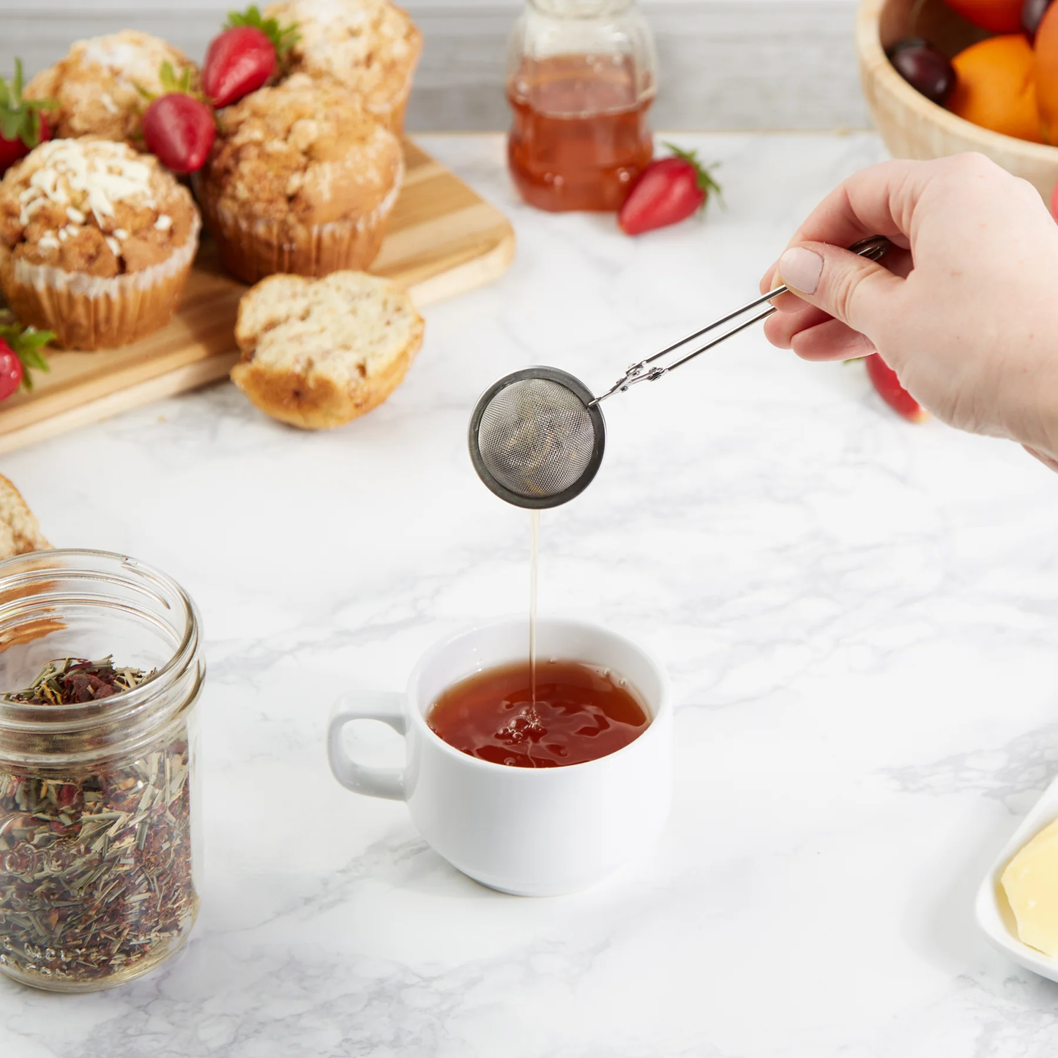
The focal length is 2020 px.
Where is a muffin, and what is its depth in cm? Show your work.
Location: (299, 182)
Opposite edges: (218, 245), (375, 121)
Size in the image = sqrt((375 - 218)**2 + (245 - 121)**2) = 200 px
True size ~ 8.0 cm
Distance from the camera = focal length * true size / size in the image = 2020 * 8.0 / 200 = 80.8 cm
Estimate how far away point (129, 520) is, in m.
0.735
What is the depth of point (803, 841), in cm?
61.9
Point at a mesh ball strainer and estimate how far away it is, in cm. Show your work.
Location: (568, 420)
Opposite edges: (479, 471), (886, 239)
Size in the image = sqrt((886 - 479)**2 + (471 - 239)**2) = 468 px
True size ~ 14.5 cm
Distance from the camera = focal length * true size / size in the image = 2020 * 14.5 / 468 = 62.6 cm
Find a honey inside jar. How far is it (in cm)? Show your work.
Location: (578, 130)
Opposite edges: (568, 209), (586, 55)
Size in the image = sqrt((586 - 568)**2 + (209 - 55)**2) = 155 px
True size ~ 6.7 cm
Distance from the camera = focal length * true size / size in the image = 2020 * 6.7 / 155 = 87.3 cm
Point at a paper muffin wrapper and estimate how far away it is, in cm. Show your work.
Location: (297, 245)
Opposite edges: (217, 241), (384, 237)
Size in the image = sqrt((384 - 217)**2 + (241 - 237)**2) = 167 px
True size ~ 6.7 cm
Distance from the camera = focal length * true size / size in the image = 2020 * 6.7 / 167 = 81.0 cm
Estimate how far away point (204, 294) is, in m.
0.828
